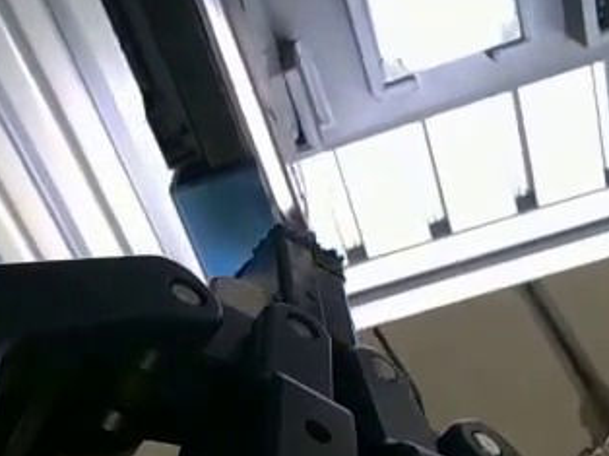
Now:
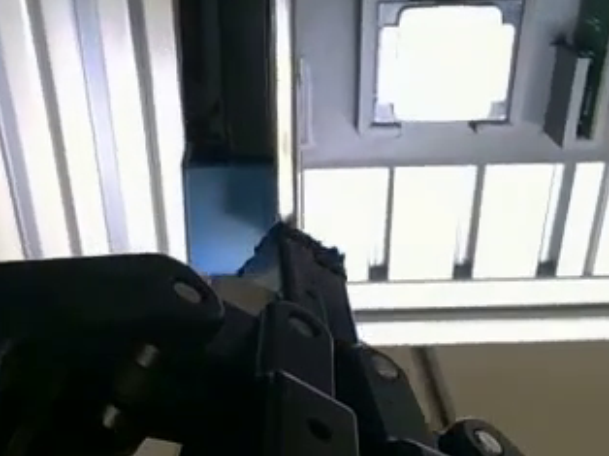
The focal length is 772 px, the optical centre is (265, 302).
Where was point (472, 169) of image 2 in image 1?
[507, 96]
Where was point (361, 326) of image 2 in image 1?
[441, 285]
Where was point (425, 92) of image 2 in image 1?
[430, 35]
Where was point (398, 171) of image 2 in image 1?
[430, 122]
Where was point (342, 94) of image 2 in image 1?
[347, 64]
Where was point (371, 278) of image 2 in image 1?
[434, 235]
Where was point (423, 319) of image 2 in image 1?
[502, 260]
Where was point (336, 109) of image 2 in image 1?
[346, 81]
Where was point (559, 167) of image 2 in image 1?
[598, 67]
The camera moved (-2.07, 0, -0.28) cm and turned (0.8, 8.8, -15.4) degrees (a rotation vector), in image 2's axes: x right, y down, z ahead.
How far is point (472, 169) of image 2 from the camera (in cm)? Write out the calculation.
Match in image 1: (507, 96)
Lens distortion: small
Corrected for the turn = (507, 96) rotated by (-0.8, -8.8, 15.4) degrees = (425, 168)
Disparity in x = 425 − 472 = -47 px
Pixels from centre = 425 − 265 = 160 px
Depth = (focal length × move right − pixels from centre × move ahead) ÷ disparity = (772 × (-2.07) − 160 × (-0.28)) ÷ (-47) = (-1598.04 − (-44.8)) ÷ (-47) = -1553.24 ÷ (-47) = 33.0 cm
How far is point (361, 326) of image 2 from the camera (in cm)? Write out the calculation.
Match in image 1: (441, 285)
Lens distortion: small
Corrected for the turn = (441, 285) rotated by (-0.8, -8.8, 15.4) degrees = (318, 327)
Disparity in x = 318 − 361 = -43 px
Pixels from centre = 318 − 265 = 53 px
Depth = (focal length × move right − pixels from centre × move ahead) ÷ disparity = (772 × (-2.07) − 53 × (-0.28)) ÷ (-43) = (-1598.04 − (-14.84)) ÷ (-43) = -1583.2 ÷ (-43) = 36.8 cm
